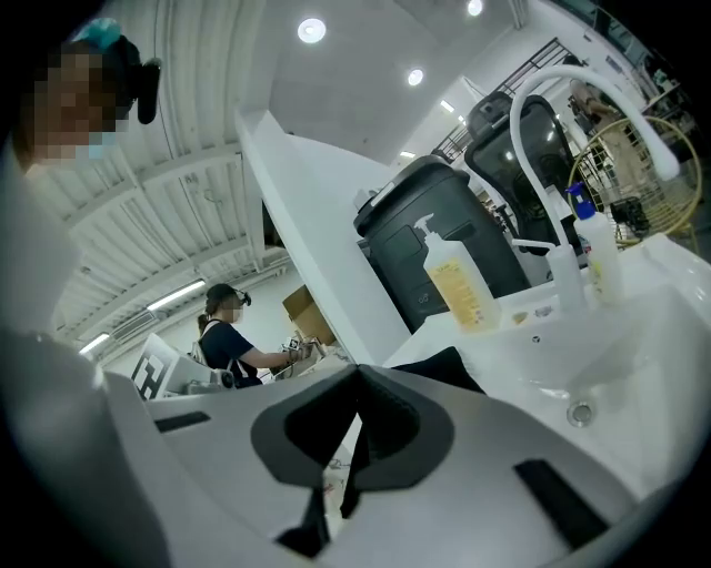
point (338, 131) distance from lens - 3.08 meters
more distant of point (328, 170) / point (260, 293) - point (260, 293)
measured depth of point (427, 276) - 0.67 meters
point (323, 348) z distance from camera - 0.90 meters
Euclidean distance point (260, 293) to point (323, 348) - 2.96 meters
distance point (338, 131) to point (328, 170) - 2.14 meters
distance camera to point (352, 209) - 2.02 meters
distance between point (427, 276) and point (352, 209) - 1.67 meters
